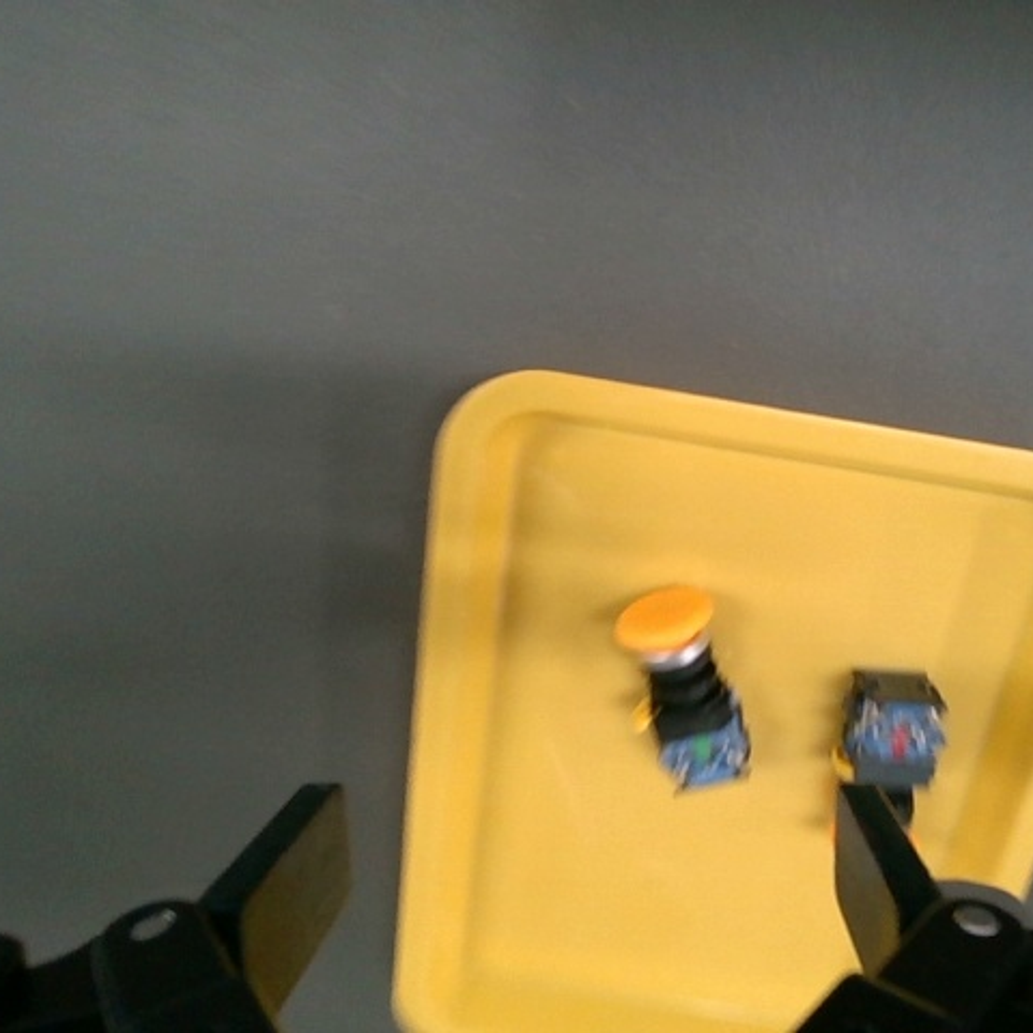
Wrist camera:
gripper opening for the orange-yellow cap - 3.9 cm
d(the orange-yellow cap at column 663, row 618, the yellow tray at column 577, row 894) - 16.1 cm
